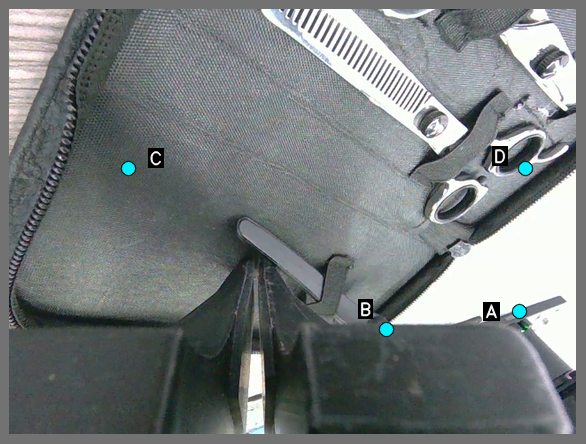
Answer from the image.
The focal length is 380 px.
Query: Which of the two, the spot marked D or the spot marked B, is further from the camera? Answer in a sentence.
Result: In this photo, of the spot marked D and the spot marked B, the more distant one is the spot marked D.
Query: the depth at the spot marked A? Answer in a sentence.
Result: The distance between the lens and the spot marked A is 430 mm.
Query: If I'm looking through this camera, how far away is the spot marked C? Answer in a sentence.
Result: The spot marked C lies at roughly 98 mm from the camera.
